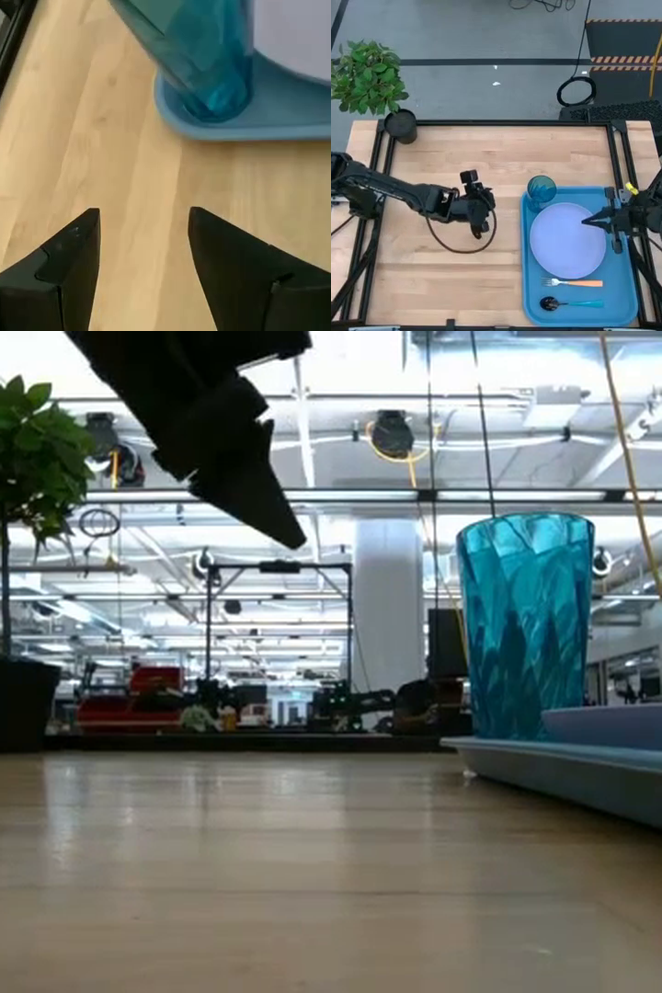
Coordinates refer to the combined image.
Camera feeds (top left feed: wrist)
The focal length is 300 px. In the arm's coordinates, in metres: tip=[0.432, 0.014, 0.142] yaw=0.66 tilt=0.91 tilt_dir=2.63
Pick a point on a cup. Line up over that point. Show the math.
Cup: at (195, 55)
Spot straight below the gripper: (221, 270)
Gap right in the picture: about 0.018 m, after correcting for the viewing angle (in raw pixels, the point is left of the landing spot)
Gap up in the picture: about 0.115 m
Picture right, in the arm's axes = (cos(yaw), sin(yaw)) = (cos(0.66), sin(0.66)) = (0.790, 0.613)
Picture up, in the arm's axes = (-sin(yaw), cos(yaw)) = (-0.613, 0.790)
Move = gap right * picture right + gap up * picture up = 0.018 * (0.790, 0.613) + 0.115 * (-0.613, 0.790) = (-0.056, 0.102) m
Goal = tip + move = (0.432, 0.014) + (-0.056, 0.102) = (0.376, 0.116) m
Length of the move = sqrt((-0.056)^2 + 0.102^2) = 0.116 m
Lined up before moving (within 0.02 m)? 0.116 >= 0.02, so no
